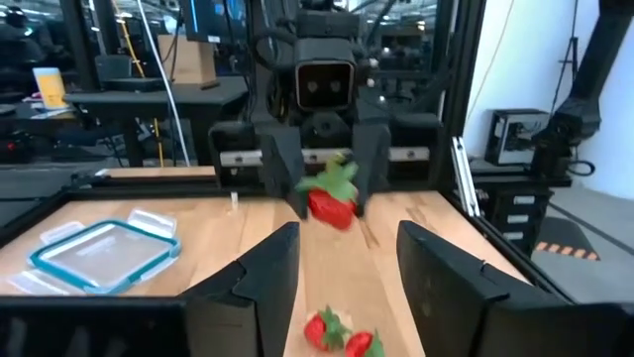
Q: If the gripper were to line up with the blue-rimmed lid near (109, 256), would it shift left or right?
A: Left
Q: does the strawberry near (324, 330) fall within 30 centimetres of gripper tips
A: Yes
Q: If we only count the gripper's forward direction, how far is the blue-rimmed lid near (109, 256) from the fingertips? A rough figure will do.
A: 27 centimetres
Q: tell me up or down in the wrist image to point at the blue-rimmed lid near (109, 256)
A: Down
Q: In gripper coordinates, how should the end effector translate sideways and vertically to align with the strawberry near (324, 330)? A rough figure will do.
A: 1 centimetre to the left, then 18 centimetres down
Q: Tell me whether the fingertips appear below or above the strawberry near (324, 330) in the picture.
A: Above
